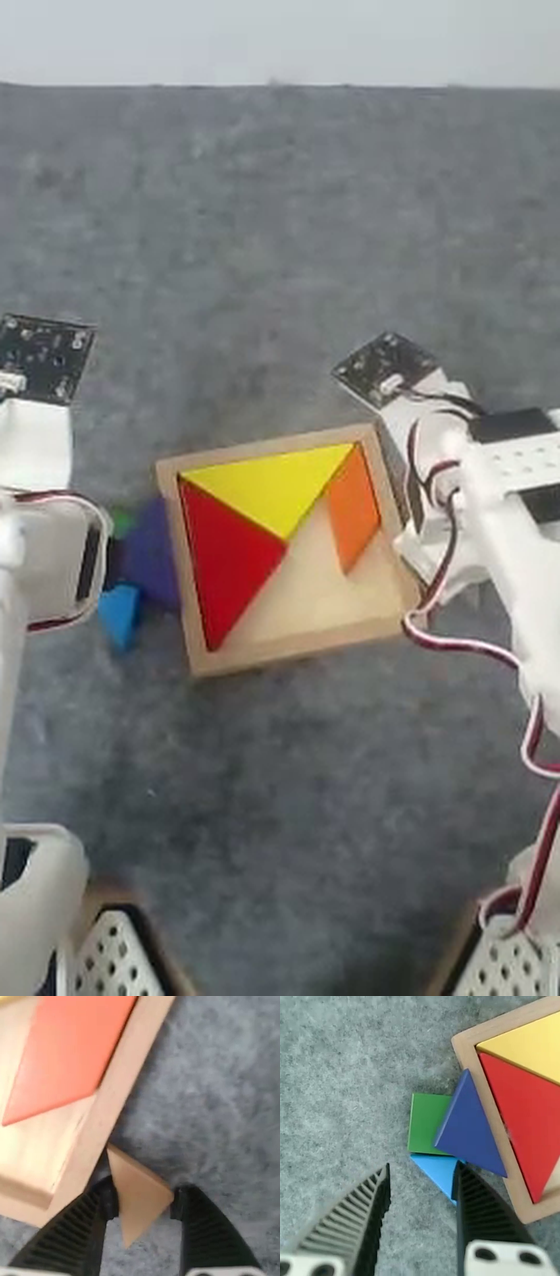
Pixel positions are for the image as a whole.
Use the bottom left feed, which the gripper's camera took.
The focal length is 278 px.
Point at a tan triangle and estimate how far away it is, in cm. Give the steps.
Location: (139, 1192)
Edges: (118, 1195), (167, 1186)
Apparent size = √((167 - 118)² + (1195 - 1186)²) = 50 px
Real size ≈ 2.1 cm
Depth = focal length · real size / apparent size = 278 · 2.1 / 50 = 11.7 cm
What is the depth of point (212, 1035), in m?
0.100
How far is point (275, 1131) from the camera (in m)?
0.115
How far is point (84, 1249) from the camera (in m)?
0.086
